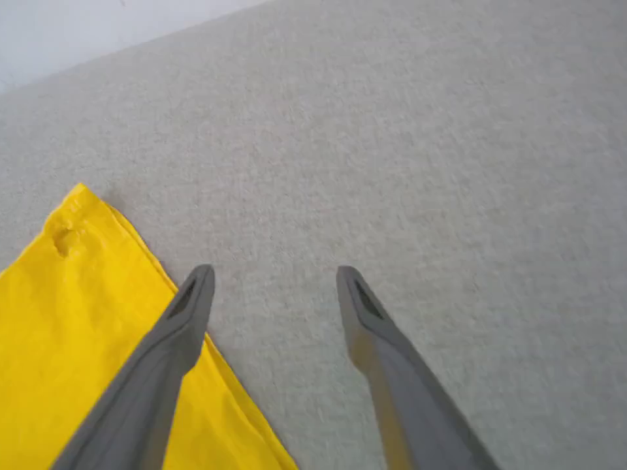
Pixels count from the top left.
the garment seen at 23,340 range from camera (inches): 7
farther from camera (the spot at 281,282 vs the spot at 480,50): spot at 480,50
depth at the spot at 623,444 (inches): 5
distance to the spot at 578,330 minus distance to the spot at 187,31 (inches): -7
